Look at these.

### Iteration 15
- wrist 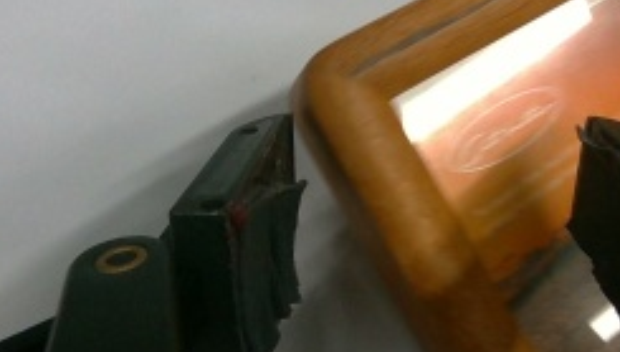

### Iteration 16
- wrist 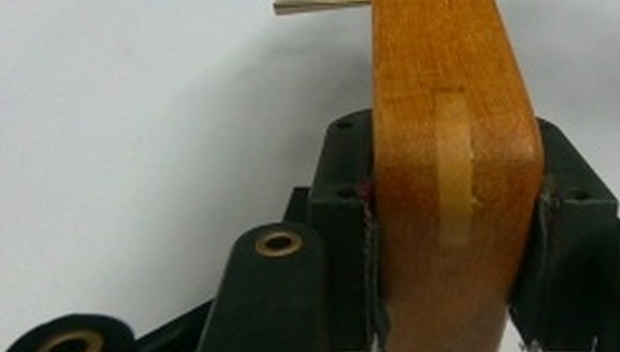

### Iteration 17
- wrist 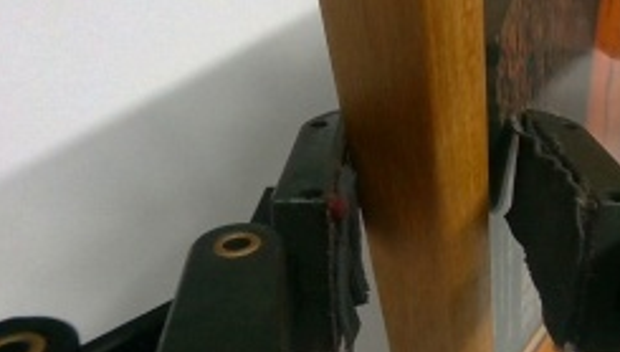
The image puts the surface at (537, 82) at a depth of 3.7 in.
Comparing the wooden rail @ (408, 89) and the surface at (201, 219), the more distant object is the surface at (201, 219).
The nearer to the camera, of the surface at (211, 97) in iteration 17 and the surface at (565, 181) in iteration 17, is the surface at (565, 181) in iteration 17.
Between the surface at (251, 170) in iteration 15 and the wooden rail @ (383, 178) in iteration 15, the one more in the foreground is the surface at (251, 170) in iteration 15.
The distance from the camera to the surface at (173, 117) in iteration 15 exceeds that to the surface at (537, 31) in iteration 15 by 1.0 in.
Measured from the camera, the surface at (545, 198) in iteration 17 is 3.1 in away.
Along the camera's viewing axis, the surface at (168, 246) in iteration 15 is 3.0 in out.
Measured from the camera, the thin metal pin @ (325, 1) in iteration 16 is 10.3 in away.
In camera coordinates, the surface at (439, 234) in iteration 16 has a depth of 3.0 in.
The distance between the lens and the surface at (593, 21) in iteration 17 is 4.4 in.
